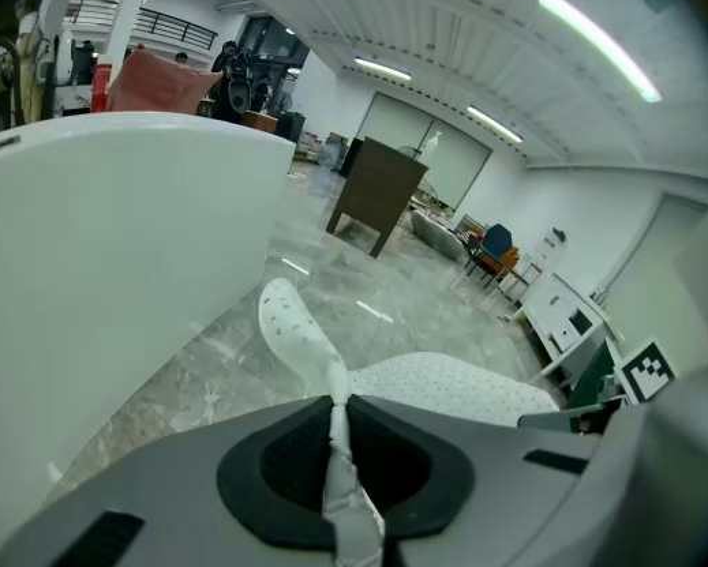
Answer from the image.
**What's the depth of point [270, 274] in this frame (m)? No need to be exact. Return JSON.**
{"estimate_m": 0.9}

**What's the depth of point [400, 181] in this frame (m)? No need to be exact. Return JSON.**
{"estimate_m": 1.3}

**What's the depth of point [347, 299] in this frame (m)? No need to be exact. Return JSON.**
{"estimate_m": 1.0}

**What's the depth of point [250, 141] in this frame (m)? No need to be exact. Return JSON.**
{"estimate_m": 0.4}

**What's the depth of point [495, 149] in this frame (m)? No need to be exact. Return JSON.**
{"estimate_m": 4.4}

